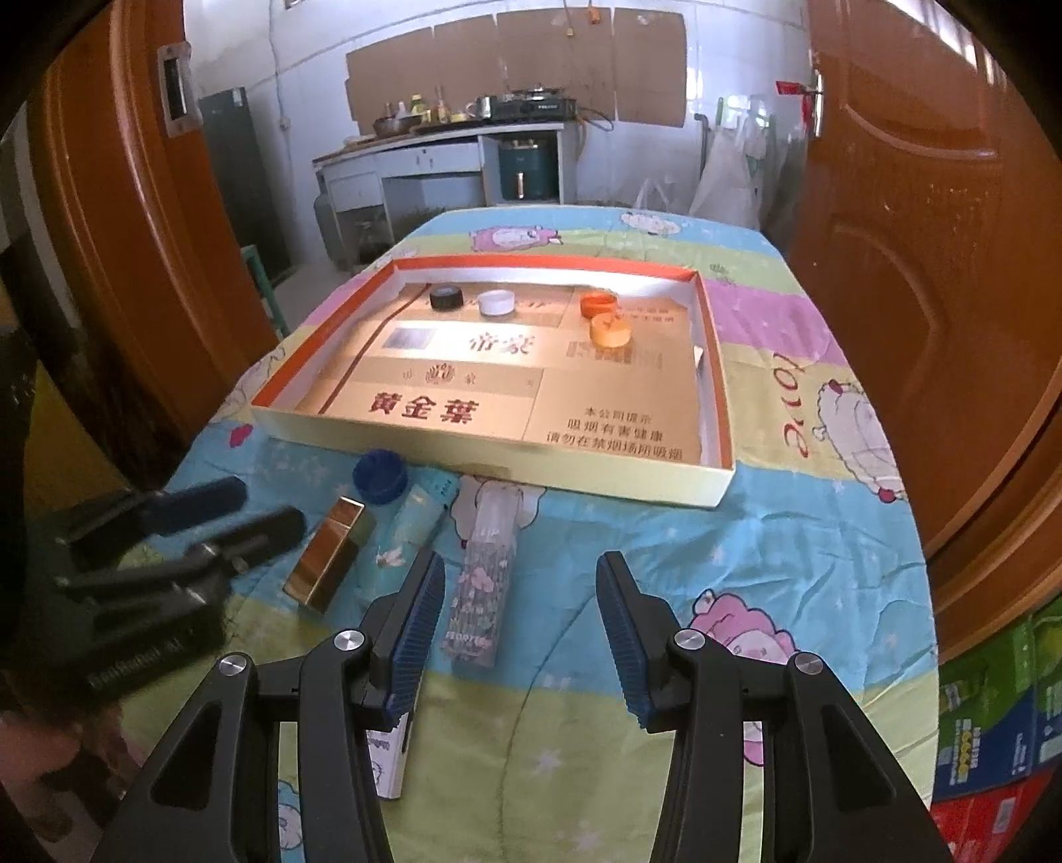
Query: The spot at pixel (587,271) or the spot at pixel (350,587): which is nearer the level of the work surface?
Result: the spot at pixel (350,587)
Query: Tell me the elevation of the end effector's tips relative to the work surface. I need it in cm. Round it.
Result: 5 centimetres
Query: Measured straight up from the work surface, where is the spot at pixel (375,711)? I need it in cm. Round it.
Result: 10 centimetres
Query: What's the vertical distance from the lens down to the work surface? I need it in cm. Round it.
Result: 17 centimetres
